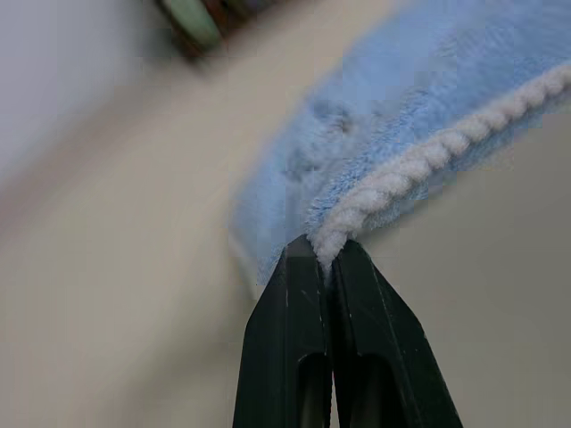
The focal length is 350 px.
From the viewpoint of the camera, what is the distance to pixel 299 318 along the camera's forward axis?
0.210 ft

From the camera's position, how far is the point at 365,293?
7.0 cm

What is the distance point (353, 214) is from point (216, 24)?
0.396 meters

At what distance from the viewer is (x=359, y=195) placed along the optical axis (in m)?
0.088

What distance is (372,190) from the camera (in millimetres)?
88

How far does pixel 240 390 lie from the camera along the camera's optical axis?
57 millimetres

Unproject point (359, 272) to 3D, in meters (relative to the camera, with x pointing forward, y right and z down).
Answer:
(0.075, 0.016, 0.012)

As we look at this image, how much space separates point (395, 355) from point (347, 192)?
4.3 cm

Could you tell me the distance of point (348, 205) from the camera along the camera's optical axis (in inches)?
3.44

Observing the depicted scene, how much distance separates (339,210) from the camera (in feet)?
0.286

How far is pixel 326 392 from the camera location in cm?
6.1

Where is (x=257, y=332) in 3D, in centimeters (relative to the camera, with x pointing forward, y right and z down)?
(6.4, -0.5, 2.1)

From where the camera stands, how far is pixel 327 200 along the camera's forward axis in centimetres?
9.5

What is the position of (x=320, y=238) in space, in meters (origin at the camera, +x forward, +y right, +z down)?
(0.084, 0.008, 0.005)
